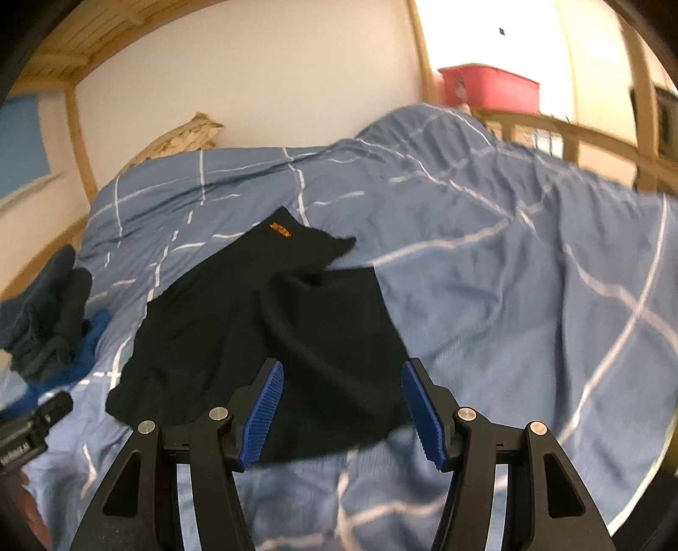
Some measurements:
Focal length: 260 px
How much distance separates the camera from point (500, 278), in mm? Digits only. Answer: 234
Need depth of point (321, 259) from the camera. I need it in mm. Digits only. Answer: 347
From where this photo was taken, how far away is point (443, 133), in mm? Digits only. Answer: 705
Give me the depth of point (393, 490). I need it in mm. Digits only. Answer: 123
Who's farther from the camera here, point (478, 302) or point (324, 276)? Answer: point (324, 276)
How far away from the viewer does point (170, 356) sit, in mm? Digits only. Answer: 245
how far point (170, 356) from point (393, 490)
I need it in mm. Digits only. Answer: 261
